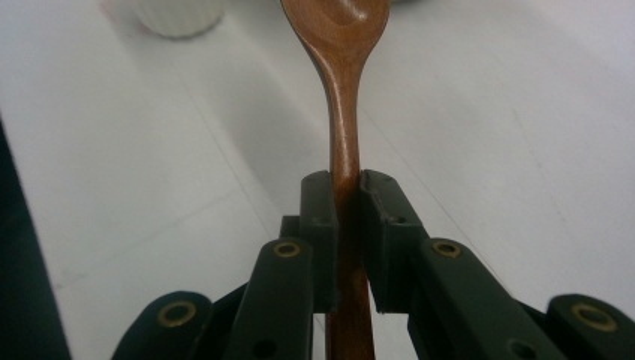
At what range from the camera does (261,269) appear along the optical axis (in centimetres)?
6.4

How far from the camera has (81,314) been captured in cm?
16.3

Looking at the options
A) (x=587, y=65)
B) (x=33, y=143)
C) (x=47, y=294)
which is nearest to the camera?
(x=47, y=294)

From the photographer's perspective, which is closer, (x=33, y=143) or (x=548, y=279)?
(x=548, y=279)

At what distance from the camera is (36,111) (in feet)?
0.684

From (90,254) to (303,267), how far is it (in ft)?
0.540

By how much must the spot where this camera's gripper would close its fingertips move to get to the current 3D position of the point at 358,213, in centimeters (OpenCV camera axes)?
(0.3, 0.3, -1.9)

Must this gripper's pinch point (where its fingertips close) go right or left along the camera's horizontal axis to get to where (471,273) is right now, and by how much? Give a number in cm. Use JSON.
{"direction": "right", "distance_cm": 2.0}

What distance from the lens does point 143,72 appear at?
0.223 meters

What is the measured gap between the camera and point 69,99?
213mm

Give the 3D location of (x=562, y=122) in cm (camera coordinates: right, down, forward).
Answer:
(16.4, -3.8, 21.6)

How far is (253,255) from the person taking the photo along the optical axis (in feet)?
0.580

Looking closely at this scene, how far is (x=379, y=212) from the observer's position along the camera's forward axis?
0.252 ft

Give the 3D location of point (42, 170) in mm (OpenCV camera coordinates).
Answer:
(-164, -5, 193)

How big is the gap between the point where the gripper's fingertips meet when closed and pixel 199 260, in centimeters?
10.2

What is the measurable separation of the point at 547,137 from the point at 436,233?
10.5 cm

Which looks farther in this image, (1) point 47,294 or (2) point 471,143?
(2) point 471,143

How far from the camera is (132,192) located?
189 millimetres

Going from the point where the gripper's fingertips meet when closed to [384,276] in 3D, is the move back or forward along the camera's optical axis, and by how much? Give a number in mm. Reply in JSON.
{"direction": "back", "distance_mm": 39}

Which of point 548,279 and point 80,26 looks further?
point 80,26

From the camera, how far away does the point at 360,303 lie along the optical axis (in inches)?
3.42

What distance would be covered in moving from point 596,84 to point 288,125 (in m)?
0.220

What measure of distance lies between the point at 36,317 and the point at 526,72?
13.08 inches

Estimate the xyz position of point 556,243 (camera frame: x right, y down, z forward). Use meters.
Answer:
(0.136, 0.037, 0.184)

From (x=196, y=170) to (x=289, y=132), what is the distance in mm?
61

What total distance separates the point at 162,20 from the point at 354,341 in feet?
0.749

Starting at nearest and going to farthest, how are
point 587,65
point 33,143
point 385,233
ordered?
point 385,233
point 33,143
point 587,65
